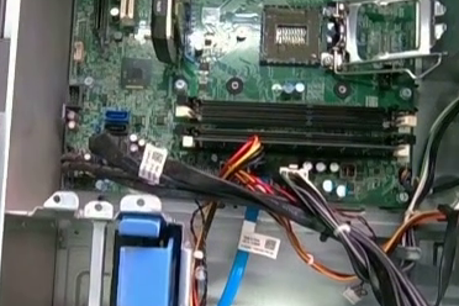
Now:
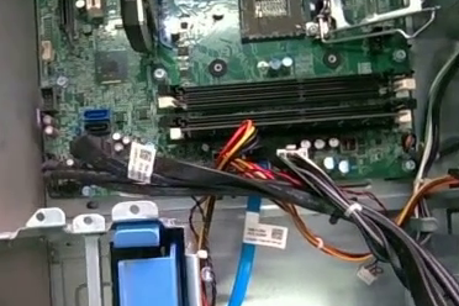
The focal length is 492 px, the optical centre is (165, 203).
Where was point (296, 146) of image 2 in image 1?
[298, 166]
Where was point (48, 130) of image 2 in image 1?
[71, 124]
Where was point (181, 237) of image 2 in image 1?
[180, 233]
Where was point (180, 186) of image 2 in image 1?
[186, 190]
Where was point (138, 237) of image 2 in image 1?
[141, 227]
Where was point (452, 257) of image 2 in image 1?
[432, 287]
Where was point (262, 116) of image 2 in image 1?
[270, 135]
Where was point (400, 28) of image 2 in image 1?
[408, 69]
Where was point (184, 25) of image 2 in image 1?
[208, 42]
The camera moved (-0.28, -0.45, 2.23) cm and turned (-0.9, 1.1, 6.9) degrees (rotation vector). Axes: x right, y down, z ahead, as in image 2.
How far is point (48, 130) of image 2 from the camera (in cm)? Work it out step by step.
Same point in image 1: (71, 124)
Lens distortion: small
With the camera's turn undone = (71, 124) rotated by (0.9, -1.1, -6.9) degrees = (52, 128)
Parallax in x = 52 - 48 = 4 px, too small to triangulate
Estimated depth ≈ 32.2 cm
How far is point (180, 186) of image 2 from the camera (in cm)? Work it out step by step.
Same point in image 1: (186, 190)
Lens distortion: small
With the camera's turn undone = (186, 190) rotated by (0.9, -1.1, -6.9) degrees = (174, 180)
Parallax in x = 174 - 180 = -6 px, too small to triangulate
Estimated depth ≈ 25.7 cm
